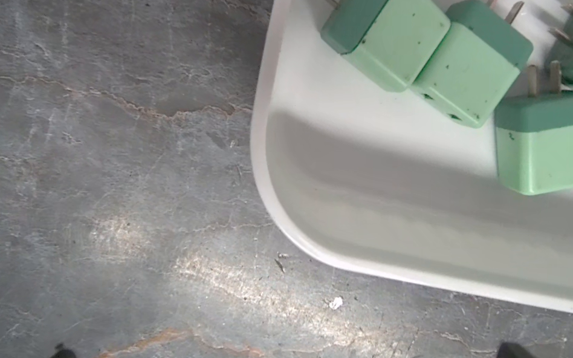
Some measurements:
> how far away is the point at [498, 139] from the camera in this shot
In cm, please. Just the number.
22.2
> Kindly provide the distance between the point at [529, 293] and the point at [16, 87]. In cm, please. Just the number.
25.0
> please estimate depth for the point at [510, 60]
In cm, please. Just the number.
19.1
> How far does the camera sit from the point at [95, 298] in cm? Just the number.
22.0
> Seen from the camera, which is farther off, the point at [529, 293] or the point at [14, 179]?
point at [14, 179]
> Distance from the point at [510, 60] to the point at [498, 139] in cm? Just the number.
4.6
> Is it more than 9 centimeters from the camera to the point at [138, 35]? Answer yes or no.
Yes
> How far off is the point at [16, 87] from whoever took this picture in cm? Just the number.
19.4
